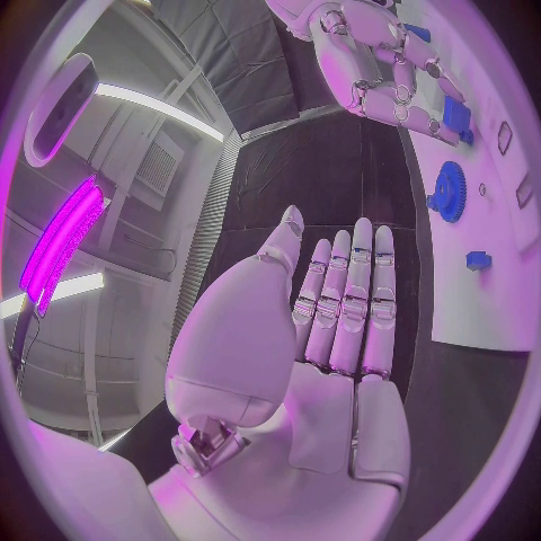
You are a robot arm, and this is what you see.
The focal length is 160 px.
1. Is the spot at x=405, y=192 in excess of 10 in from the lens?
yes
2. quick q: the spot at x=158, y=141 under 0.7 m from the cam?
no
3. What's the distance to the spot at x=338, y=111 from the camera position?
The depth is 843 mm.
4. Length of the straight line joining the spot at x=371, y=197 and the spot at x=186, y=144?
About 2222 mm, straight-line.
